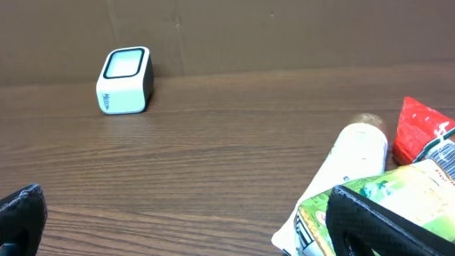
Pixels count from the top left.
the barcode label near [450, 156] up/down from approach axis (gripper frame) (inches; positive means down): 3.6
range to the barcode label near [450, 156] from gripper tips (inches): 11.7
